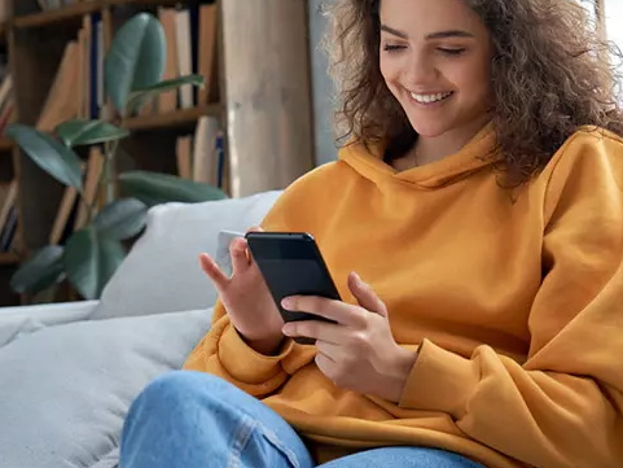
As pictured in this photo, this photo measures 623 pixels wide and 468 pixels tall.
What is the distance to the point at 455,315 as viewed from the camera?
1.12m

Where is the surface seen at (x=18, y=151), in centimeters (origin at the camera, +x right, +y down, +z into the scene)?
(-96, -27, 341)

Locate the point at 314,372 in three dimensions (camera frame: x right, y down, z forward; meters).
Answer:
(0.00, 0.16, 1.20)

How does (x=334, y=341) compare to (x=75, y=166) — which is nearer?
(x=334, y=341)

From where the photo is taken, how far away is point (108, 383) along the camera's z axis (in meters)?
1.40

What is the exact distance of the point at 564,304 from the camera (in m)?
1.05

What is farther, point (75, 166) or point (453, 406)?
point (75, 166)

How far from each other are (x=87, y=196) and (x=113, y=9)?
58 centimetres

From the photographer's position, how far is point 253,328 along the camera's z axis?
121 cm

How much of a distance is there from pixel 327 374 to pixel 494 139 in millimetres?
359

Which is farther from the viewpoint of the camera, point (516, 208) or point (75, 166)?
point (75, 166)

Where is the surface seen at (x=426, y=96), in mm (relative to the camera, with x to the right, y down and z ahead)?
(139, -166, 1228)

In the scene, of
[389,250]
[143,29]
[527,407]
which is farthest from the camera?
[143,29]

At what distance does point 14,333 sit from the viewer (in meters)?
1.70

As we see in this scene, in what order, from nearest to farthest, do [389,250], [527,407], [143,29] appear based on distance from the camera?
[527,407] < [389,250] < [143,29]

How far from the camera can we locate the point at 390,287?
3.84 feet

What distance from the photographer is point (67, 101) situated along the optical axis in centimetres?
333

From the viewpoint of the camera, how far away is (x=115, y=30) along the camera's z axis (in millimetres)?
3186

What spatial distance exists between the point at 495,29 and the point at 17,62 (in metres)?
2.52

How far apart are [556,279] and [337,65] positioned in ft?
1.86

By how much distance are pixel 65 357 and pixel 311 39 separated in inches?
68.5

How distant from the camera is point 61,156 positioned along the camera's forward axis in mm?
2914

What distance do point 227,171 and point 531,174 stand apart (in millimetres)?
1756
